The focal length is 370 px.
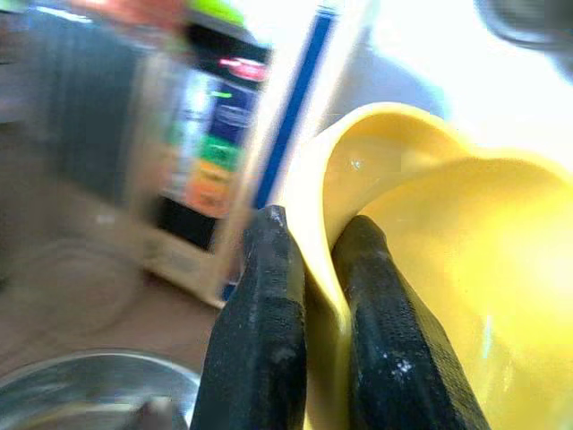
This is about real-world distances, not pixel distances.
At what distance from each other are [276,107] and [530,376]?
20.1 cm

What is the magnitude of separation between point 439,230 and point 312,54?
0.15 m

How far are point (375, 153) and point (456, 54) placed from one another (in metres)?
0.35

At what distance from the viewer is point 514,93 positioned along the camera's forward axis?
378 mm

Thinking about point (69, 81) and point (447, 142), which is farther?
point (69, 81)

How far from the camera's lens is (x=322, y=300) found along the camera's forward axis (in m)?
0.07

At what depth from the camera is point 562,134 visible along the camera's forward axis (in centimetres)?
38.0

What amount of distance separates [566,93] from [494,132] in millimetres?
74

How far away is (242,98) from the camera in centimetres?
24.9

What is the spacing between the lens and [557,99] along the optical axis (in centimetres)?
37.2

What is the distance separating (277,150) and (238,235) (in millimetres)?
75

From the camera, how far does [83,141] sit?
23.7 cm

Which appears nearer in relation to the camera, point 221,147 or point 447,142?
point 447,142

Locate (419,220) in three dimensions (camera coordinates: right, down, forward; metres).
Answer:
(0.048, 0.002, 0.132)

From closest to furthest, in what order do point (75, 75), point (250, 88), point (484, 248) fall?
point (484, 248) → point (75, 75) → point (250, 88)

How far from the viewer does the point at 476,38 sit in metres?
0.37

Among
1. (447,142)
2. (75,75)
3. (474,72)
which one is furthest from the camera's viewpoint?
(474,72)

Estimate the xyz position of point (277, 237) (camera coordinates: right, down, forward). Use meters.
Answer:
(-0.002, 0.005, 0.073)

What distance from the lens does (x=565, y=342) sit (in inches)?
5.06

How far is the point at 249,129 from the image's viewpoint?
10.03 inches

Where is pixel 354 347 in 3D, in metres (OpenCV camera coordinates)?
(0.011, 0.022, 0.060)

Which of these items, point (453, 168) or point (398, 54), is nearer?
point (453, 168)

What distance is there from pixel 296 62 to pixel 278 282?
205mm
